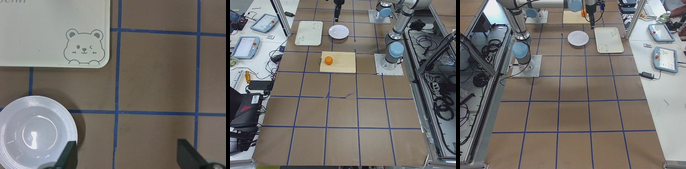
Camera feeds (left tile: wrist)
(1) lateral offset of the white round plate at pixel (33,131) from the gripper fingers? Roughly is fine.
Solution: Left: 24 centimetres.
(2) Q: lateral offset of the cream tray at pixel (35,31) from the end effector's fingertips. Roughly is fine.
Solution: Left: 23 centimetres.
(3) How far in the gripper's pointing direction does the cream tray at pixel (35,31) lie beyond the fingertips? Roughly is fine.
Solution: 32 centimetres.
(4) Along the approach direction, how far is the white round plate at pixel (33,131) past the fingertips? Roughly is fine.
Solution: 29 centimetres.
